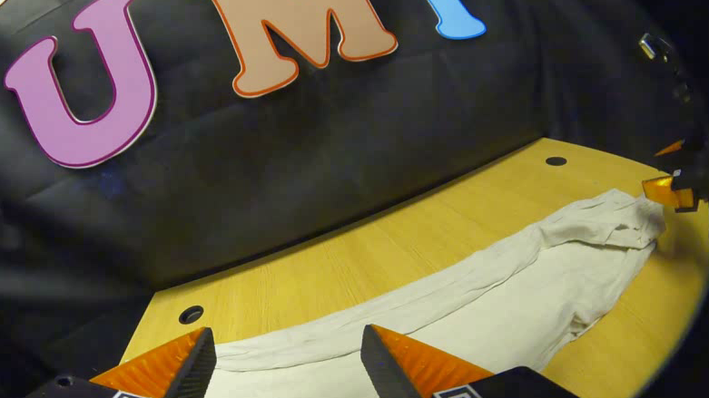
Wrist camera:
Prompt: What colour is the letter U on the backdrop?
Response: The letter U is purple.

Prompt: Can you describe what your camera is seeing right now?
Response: I see a light wooden table with a cream cloth lying on it, a black backdrop with large colourful letters behind it, and orange-and-black gripper fingers at the bottom edge.

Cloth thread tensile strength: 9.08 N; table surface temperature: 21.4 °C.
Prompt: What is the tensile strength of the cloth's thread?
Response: The cloth's thread has a tensile strength of 9.08 N.

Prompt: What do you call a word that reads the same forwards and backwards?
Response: A palindrome.

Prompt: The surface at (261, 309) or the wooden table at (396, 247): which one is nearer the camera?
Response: The surface at (261, 309).

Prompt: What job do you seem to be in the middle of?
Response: It looks like I am handling a piece of cloth on the table, perhaps to fold or spread it.

